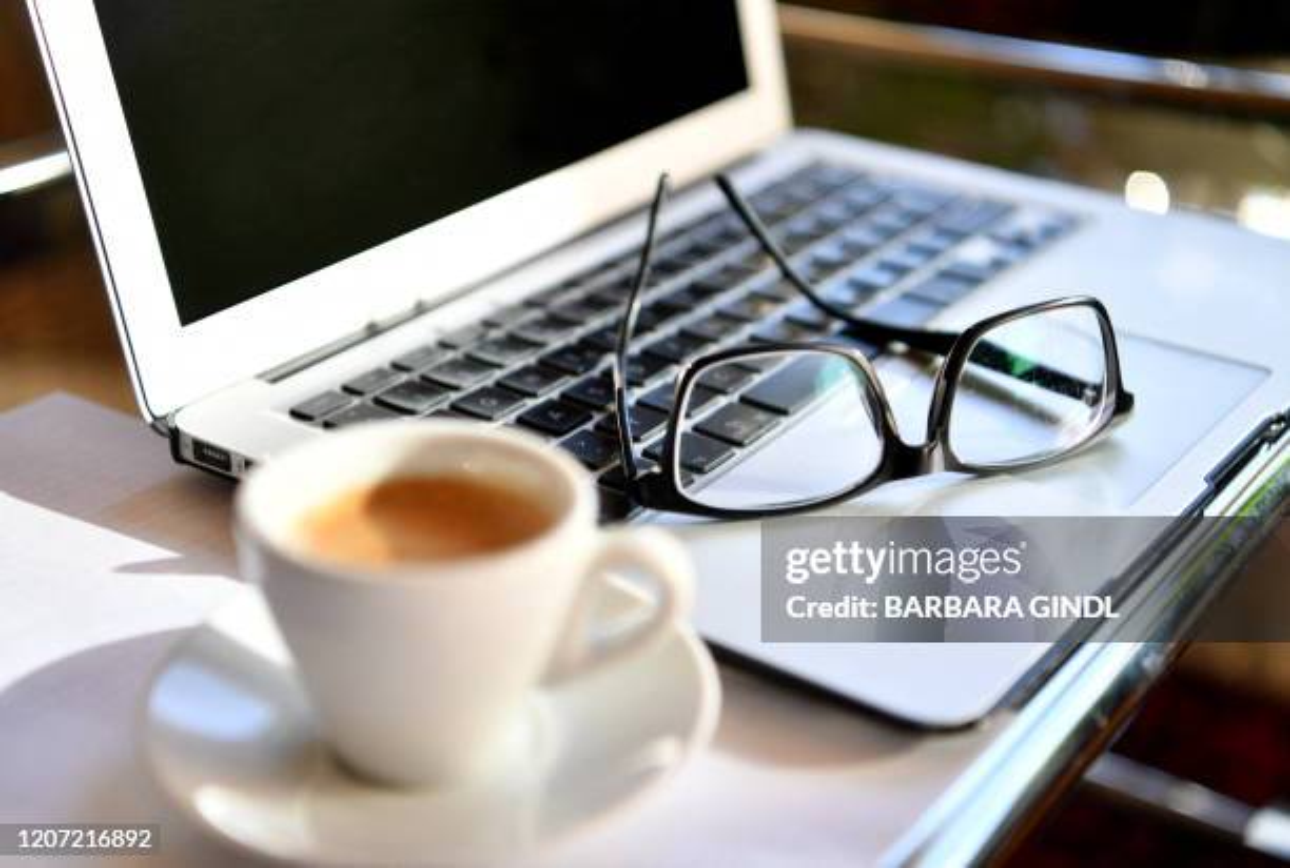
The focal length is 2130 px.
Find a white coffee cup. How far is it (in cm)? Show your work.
Location: (445, 616)
Opposite edges: (243, 569), (686, 607)
Apparent size = sqrt((686 - 243)**2 + (607 - 569)**2) = 445 px
Actual size ~ 8.6 cm
Depth = focal length * actual size / apparent size = 2130 * 8.6 / 445 = 41.2 cm
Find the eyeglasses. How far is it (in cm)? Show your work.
Location: (846, 403)
Opposite edges: (618, 424), (1120, 378)
Apparent size = sqrt((1120 - 618)**2 + (424 - 378)**2) = 504 px
Actual size ~ 12.8 cm
Depth = focal length * actual size / apparent size = 2130 * 12.8 / 504 = 54.1 cm
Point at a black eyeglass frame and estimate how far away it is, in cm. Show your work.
Location: (875, 395)
Opposite edges: (614, 386), (1132, 399)
Apparent size = sqrt((1132 - 614)**2 + (399 - 386)**2) = 518 px
Actual size ~ 12.5 cm
Depth = focal length * actual size / apparent size = 2130 * 12.5 / 518 = 51.4 cm
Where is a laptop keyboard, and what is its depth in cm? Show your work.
Location: (702, 314)
Opposite edges: (304, 422), (1063, 213)
Apparent size = sqrt((1063 - 304)**2 + (422 - 213)**2) = 787 px
Actual size ~ 22.4 cm
Depth = focal length * actual size / apparent size = 2130 * 22.4 / 787 = 60.6 cm
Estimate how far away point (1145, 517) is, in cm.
50.7
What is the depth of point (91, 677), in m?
0.47
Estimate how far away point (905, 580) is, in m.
0.49
